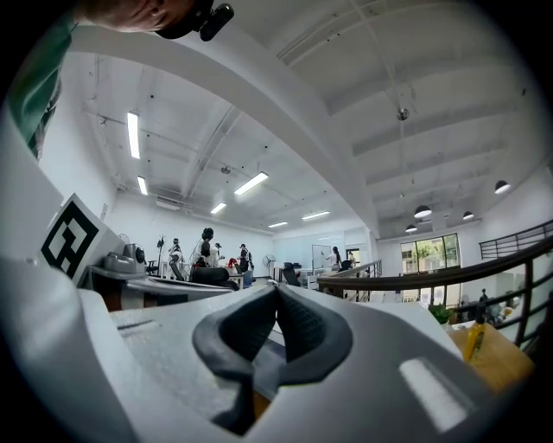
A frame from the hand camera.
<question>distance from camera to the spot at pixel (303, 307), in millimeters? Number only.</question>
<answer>71</answer>
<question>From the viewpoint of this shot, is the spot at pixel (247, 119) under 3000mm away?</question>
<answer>yep</answer>
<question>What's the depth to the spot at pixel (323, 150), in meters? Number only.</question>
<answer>1.222</answer>
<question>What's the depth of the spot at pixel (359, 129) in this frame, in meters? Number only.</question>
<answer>1.928</answer>
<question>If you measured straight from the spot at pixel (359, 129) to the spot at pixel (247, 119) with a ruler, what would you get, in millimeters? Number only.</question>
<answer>2112</answer>
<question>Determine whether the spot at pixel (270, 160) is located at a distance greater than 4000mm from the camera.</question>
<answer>nope</answer>
